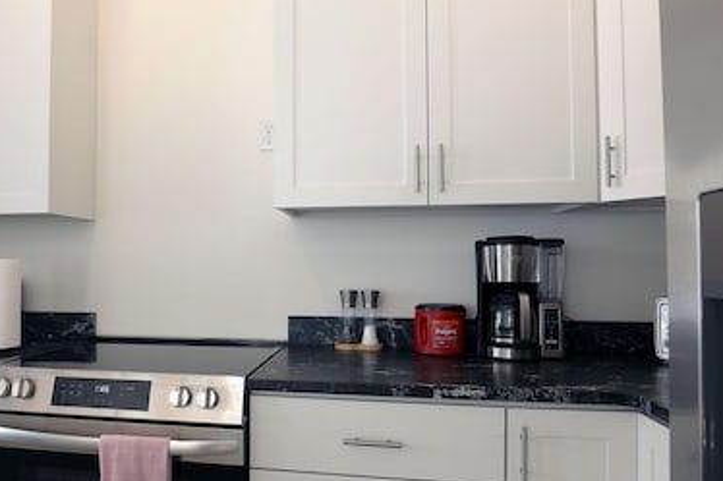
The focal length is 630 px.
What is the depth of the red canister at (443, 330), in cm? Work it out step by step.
Edges: (440, 303), (440, 356)
Physical span ≈ 17.1 cm
Span in pixels = 356 − 303 = 53 px
Depth = focal length × physical span / span in pixels = 630 × 17.1 / 53 = 203.3 cm
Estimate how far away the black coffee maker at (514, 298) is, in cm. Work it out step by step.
Edges: (519, 236), (519, 361)
Physical span ≈ 37.6 cm
Span in pixels = 361 − 236 = 125 px
Depth = focal length × physical span / span in pixels = 630 × 37.6 / 125 = 189.5 cm
